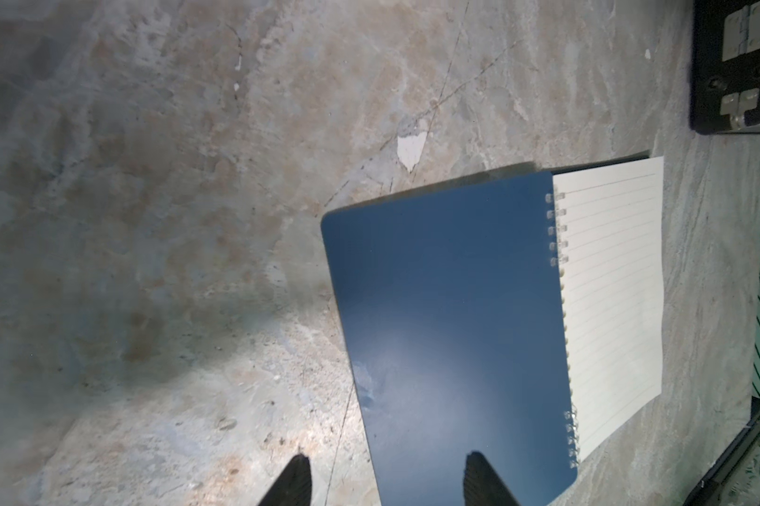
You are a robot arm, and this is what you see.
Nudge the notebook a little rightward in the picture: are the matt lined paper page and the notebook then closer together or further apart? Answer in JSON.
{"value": "closer together"}

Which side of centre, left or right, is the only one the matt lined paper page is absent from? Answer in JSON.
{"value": "left"}

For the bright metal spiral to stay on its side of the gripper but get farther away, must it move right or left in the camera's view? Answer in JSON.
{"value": "right"}

